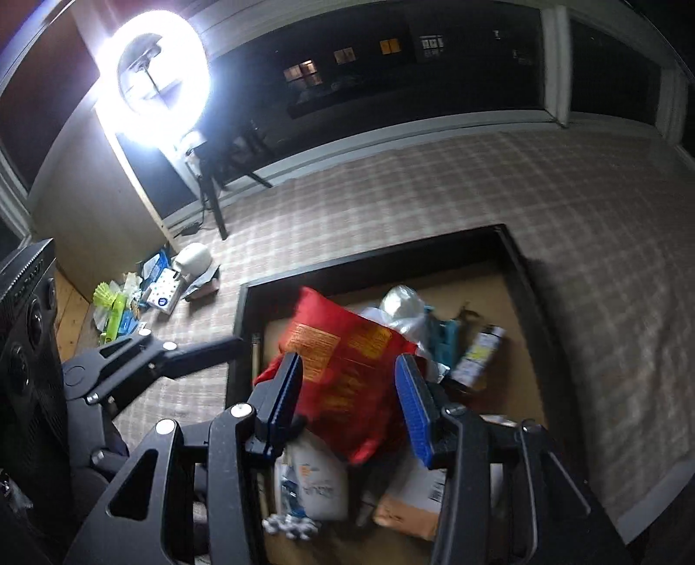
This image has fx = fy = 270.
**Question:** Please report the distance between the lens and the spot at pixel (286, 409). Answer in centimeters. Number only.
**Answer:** 8.8

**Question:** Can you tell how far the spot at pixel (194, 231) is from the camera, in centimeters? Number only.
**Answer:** 52.9

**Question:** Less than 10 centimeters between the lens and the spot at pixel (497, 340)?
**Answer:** no

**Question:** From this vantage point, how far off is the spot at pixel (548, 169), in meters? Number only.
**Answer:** 0.335

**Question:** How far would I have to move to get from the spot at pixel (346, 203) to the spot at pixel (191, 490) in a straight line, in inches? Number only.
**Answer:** 16.3

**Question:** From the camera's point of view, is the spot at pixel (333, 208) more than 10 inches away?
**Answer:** yes

